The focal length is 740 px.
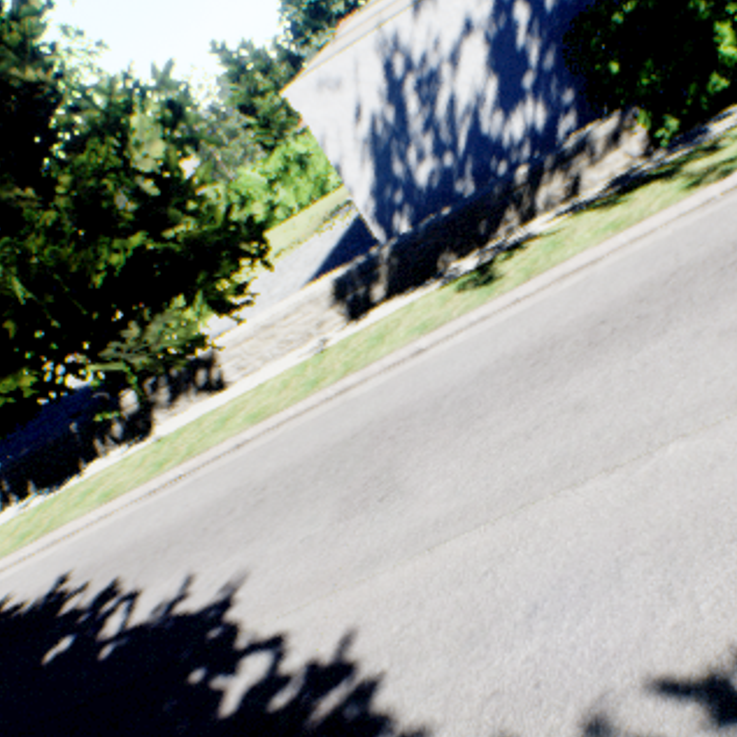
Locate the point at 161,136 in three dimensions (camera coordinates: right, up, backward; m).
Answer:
(-3.01, 3.44, -12.84)

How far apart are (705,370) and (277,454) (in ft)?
17.6

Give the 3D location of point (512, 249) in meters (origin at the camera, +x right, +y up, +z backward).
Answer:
(2.07, 1.62, -10.56)

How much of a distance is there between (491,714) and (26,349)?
11.0 meters

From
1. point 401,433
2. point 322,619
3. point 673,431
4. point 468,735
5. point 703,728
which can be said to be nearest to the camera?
point 703,728

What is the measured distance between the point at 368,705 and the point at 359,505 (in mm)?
2492

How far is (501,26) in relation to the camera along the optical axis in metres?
13.7

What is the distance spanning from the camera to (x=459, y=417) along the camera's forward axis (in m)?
6.86

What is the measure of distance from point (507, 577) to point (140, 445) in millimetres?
10047

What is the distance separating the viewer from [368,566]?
545 cm

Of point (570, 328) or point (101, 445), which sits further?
point (101, 445)

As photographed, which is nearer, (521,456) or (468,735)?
(468,735)

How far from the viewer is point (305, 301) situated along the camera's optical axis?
1246cm

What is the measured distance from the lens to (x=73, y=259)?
40.2 feet

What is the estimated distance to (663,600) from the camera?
3390 mm

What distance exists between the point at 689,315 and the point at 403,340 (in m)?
4.38

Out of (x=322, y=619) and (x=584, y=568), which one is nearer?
(x=584, y=568)

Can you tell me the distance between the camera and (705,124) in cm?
1057

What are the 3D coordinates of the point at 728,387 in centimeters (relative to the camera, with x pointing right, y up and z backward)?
(241, -12, -468)

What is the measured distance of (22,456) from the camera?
14493 millimetres

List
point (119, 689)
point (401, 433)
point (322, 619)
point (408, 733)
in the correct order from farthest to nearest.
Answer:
point (401, 433), point (119, 689), point (322, 619), point (408, 733)

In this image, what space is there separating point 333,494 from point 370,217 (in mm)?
9342

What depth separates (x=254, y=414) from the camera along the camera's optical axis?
35.2 feet
